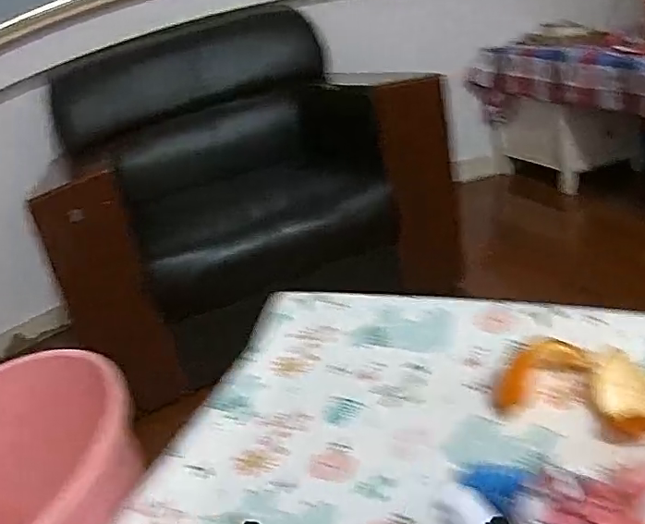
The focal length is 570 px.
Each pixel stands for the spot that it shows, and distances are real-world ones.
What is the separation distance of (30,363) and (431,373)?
296 mm

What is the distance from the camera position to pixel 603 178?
2001mm

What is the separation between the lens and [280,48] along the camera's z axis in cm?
158.2

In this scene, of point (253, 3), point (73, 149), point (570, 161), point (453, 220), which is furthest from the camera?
point (570, 161)

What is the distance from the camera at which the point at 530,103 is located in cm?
192.6

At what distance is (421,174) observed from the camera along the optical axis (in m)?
1.249

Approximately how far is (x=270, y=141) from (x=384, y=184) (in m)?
0.448

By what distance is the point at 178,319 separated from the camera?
114.1cm

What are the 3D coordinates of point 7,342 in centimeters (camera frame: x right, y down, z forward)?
(-106.8, 21.4, 170.5)

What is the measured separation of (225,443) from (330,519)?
0.088m

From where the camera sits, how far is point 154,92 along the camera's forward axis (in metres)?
1.482

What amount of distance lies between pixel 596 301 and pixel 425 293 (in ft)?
1.371

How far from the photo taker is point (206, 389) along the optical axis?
1223 millimetres

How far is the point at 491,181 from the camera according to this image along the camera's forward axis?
2154 mm

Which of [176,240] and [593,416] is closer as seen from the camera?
[593,416]

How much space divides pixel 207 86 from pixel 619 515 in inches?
60.45

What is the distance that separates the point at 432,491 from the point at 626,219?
1688 mm

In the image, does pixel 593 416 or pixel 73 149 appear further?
pixel 73 149

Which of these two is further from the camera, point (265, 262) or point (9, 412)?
point (265, 262)

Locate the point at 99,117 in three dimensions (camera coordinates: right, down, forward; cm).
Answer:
(-60.2, -41.4, 143.6)

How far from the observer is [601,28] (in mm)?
2173

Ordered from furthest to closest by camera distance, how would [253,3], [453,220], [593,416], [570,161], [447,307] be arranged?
[570,161] > [253,3] > [453,220] > [447,307] > [593,416]

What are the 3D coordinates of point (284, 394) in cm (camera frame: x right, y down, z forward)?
(-2.4, 8.0, 34.2)
